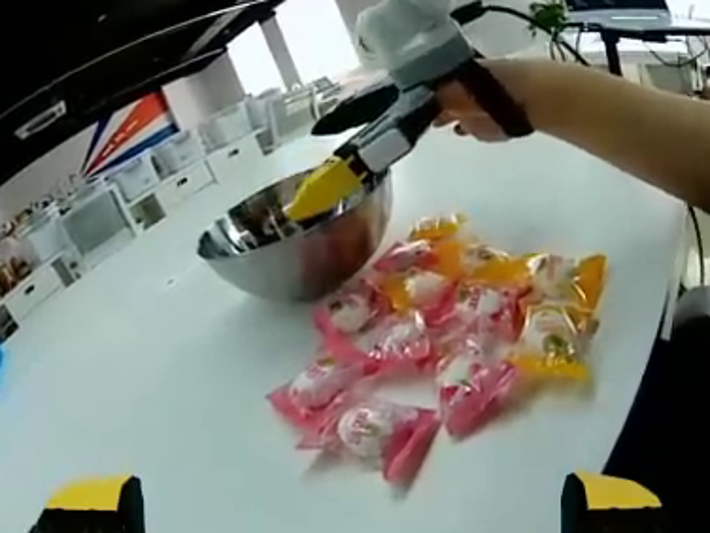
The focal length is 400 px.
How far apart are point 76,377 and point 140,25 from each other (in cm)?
528.5

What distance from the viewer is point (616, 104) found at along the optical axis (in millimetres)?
245

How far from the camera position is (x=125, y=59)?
4.837 m

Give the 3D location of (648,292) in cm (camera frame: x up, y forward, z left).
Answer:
(-1.5, 22.9, -21.2)

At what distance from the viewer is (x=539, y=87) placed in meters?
0.266

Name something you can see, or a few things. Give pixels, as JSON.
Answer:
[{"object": "black cable", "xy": [525, 17]}]

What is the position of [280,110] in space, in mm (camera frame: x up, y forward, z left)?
(1124, 2677, 532)

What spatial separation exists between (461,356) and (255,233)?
0.269m

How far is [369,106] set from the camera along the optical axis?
34.4 cm

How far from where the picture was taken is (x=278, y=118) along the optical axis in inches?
105.20

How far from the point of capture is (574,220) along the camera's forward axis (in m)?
0.340

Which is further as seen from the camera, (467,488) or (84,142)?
(84,142)

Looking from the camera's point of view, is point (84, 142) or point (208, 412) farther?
point (84, 142)

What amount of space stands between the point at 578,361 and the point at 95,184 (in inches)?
98.32

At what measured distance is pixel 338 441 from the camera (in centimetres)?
21.7

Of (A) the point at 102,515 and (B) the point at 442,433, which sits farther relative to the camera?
(B) the point at 442,433

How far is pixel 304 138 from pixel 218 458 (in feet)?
3.883

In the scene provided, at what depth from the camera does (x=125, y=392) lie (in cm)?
35.7
